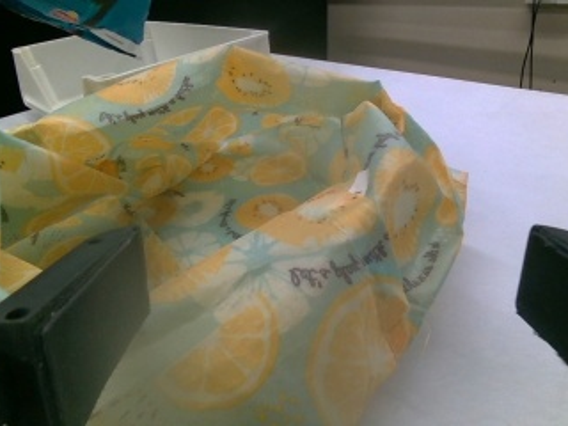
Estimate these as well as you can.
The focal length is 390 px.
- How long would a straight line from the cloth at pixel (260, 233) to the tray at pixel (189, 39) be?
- 19.0 inches.
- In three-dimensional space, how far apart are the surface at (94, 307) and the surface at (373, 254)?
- 3.1 inches.
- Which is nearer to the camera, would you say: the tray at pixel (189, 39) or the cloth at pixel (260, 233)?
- The cloth.
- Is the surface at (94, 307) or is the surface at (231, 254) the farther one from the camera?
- The surface at (231, 254).
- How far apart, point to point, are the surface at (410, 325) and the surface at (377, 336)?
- 0.8 inches.
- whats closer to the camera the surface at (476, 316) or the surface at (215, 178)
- The surface at (476, 316).
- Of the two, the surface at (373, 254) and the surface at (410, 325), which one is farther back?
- The surface at (410, 325).
